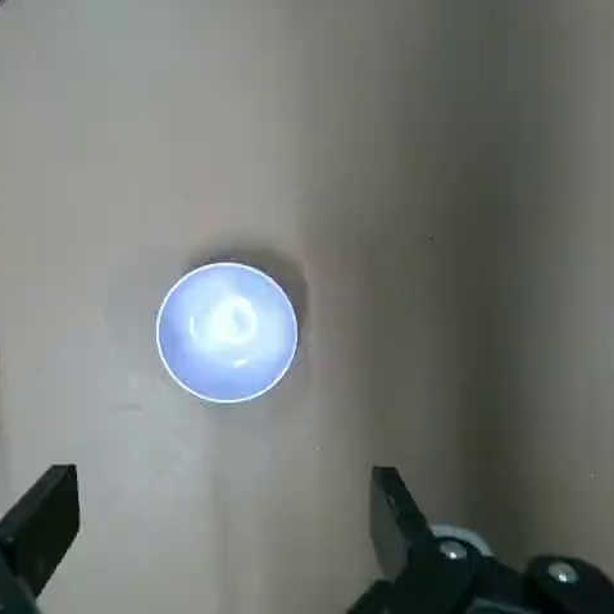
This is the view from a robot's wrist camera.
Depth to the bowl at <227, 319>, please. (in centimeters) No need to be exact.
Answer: 52 cm
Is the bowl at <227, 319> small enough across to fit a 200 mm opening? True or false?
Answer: true
